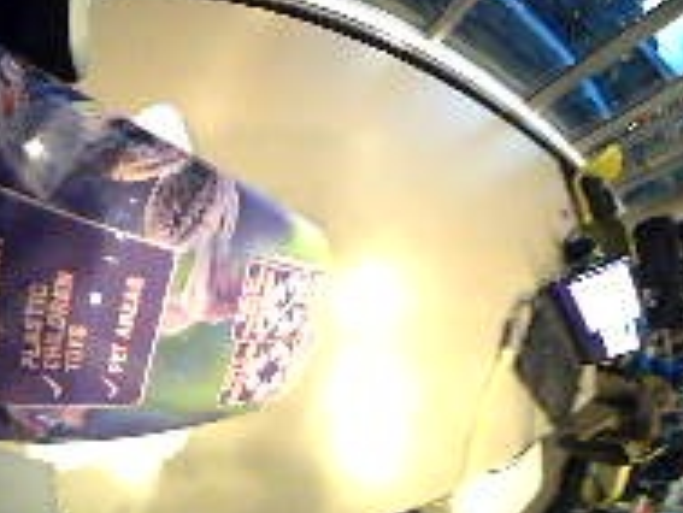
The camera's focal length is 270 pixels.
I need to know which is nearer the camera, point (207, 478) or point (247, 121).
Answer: point (207, 478)
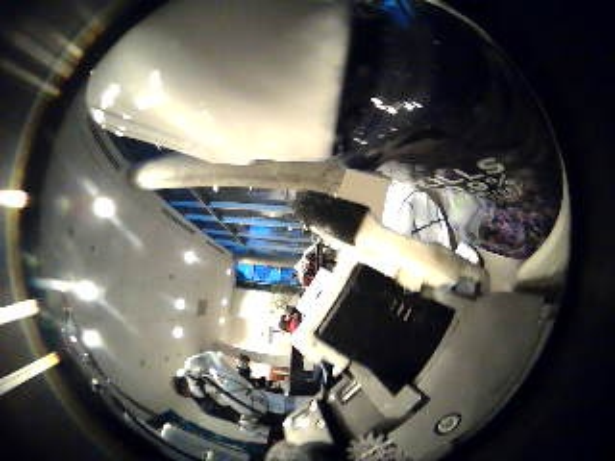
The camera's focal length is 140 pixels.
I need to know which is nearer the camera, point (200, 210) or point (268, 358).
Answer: point (200, 210)
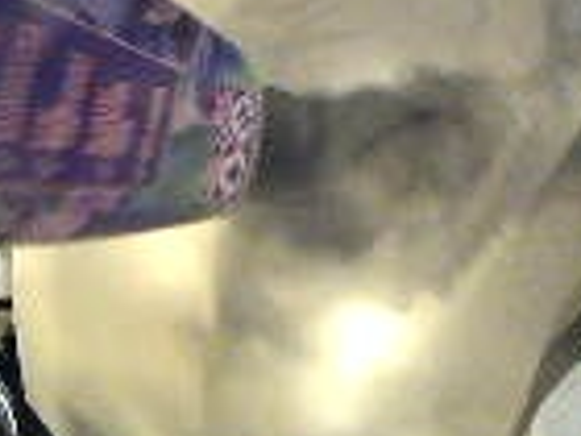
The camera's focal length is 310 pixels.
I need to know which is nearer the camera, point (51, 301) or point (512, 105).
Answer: point (512, 105)
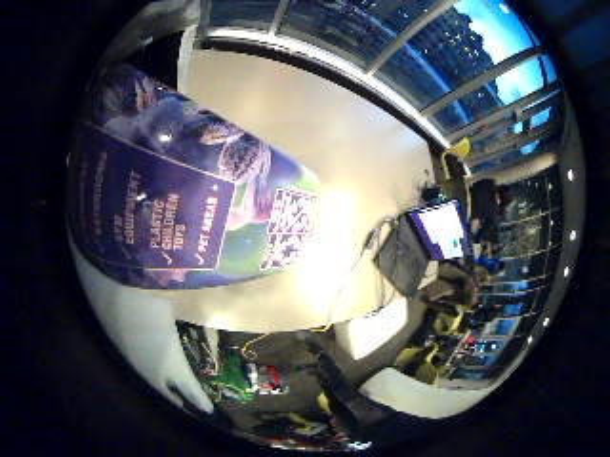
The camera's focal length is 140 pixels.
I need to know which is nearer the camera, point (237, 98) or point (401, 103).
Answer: point (237, 98)
